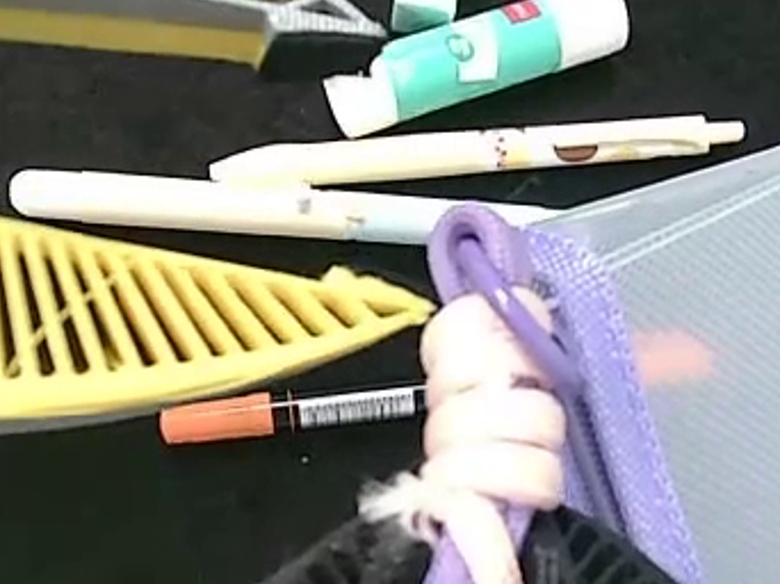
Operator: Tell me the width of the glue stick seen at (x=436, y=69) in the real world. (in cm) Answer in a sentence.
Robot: My estimate is 1.8 cm.
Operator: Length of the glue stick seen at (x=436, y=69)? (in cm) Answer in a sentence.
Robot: I'd put the glue stick seen at (x=436, y=69) at 8.3 cm.
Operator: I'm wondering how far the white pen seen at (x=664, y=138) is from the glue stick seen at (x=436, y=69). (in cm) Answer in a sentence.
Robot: The distance is about 6.3 cm.
